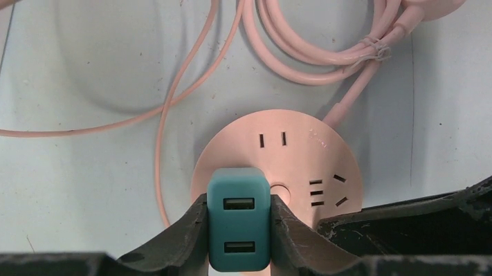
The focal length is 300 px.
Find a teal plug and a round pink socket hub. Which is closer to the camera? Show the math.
Teal plug: pixel (237, 195), depth: about 12.0 cm
Round pink socket hub: pixel (278, 141), depth: about 16.8 cm
Compare the depths: 12.0 < 16.8
Answer: teal plug
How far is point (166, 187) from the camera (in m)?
0.194
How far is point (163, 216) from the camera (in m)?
0.194
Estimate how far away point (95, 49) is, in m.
0.187
